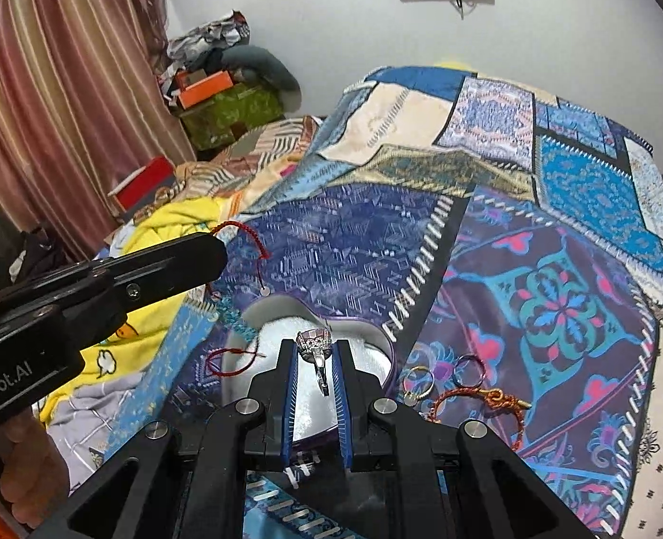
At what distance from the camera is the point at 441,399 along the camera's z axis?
0.16m

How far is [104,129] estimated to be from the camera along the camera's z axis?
1193 mm

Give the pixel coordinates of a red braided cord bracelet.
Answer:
(253,233)

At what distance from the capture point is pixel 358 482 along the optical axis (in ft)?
0.42

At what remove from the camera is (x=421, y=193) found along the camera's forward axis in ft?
0.83

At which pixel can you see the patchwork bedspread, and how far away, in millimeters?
(557,295), 160 millimeters

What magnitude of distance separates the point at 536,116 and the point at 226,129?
55.40 inches

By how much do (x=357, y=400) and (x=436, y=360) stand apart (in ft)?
0.35

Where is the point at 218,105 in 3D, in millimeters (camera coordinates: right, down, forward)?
(-556, -843, 1251)

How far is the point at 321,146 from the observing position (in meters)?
0.48

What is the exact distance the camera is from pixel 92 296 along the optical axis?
0.203 feet

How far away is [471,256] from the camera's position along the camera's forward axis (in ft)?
0.65

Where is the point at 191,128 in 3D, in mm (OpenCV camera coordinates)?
(-811, -850, 1463)

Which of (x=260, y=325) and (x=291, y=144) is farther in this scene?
(x=291, y=144)

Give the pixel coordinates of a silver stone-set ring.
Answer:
(314, 341)

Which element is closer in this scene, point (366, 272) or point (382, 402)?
point (382, 402)

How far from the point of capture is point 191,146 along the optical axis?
1.58 meters

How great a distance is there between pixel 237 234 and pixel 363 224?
141 millimetres

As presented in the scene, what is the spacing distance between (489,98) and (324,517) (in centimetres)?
70.8
